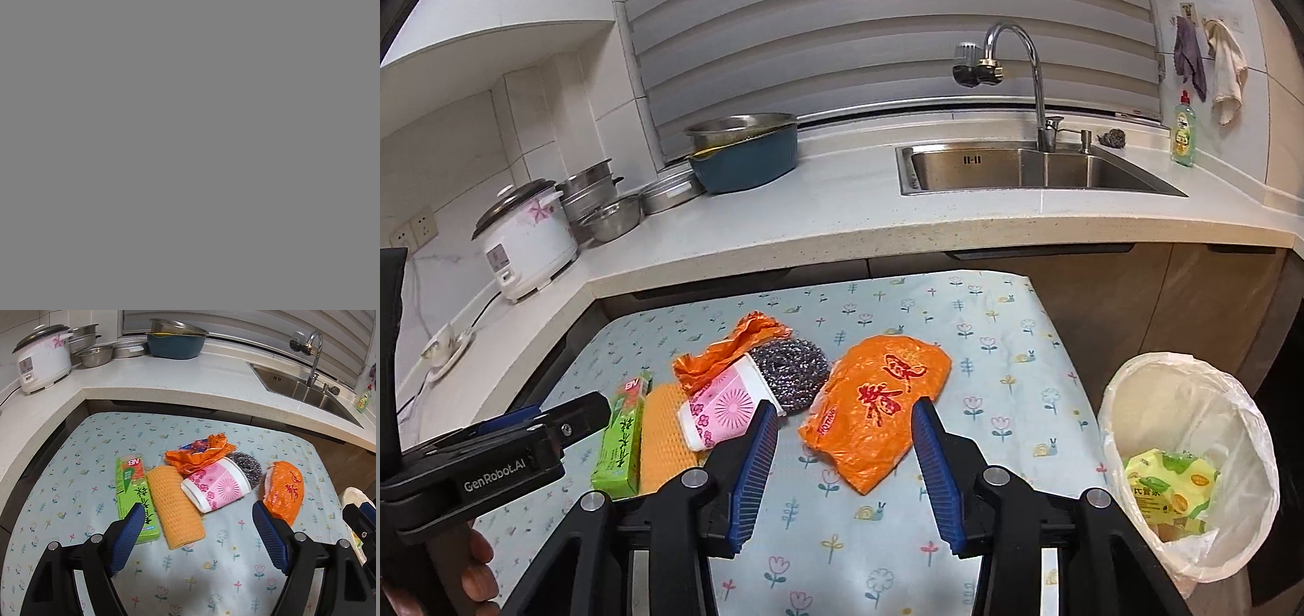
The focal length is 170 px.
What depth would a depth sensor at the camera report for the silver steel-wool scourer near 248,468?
27.0 cm.
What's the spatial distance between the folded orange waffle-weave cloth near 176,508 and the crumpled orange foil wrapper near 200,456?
9.3 cm.
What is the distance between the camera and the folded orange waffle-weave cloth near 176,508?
23.4 cm.
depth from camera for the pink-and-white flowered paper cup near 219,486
24.8 cm.
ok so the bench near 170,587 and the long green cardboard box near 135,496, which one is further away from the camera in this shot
The long green cardboard box.
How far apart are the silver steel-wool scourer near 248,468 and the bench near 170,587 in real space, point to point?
21.7 cm.
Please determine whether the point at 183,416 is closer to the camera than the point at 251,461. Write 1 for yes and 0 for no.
0
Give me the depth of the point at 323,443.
45.3 cm.
